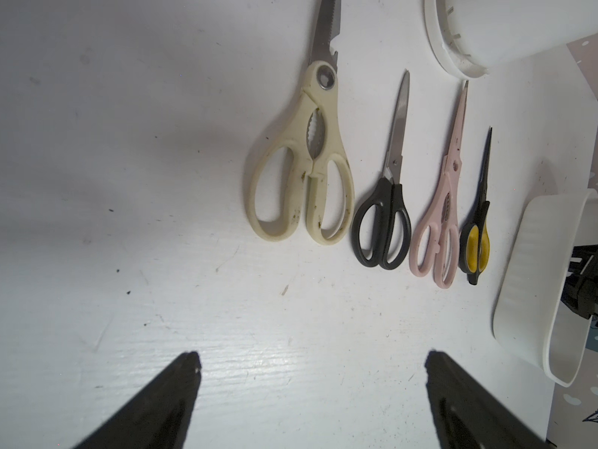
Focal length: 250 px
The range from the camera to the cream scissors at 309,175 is 0.177 m.
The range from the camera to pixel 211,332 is 0.165 m.
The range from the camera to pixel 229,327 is 0.170 m.
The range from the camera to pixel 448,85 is 0.255 m.
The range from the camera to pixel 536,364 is 0.298 m.
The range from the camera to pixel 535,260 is 0.320 m.
